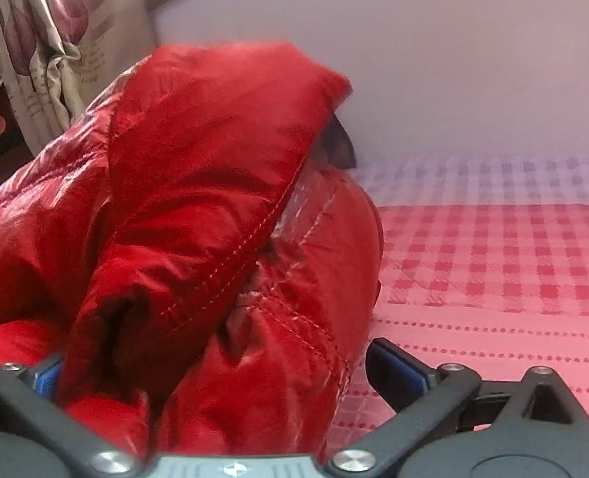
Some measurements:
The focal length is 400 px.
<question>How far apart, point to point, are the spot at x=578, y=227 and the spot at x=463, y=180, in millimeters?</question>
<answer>146 mm.</answer>
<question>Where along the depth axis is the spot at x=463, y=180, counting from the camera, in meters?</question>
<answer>0.407 m.</answer>
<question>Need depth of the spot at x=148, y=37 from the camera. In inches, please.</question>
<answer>23.6 in.</answer>
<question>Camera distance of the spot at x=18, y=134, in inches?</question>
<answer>28.9 in.</answer>
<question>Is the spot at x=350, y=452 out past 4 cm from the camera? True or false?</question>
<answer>True.</answer>
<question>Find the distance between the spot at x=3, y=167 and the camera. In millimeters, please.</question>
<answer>714 mm.</answer>
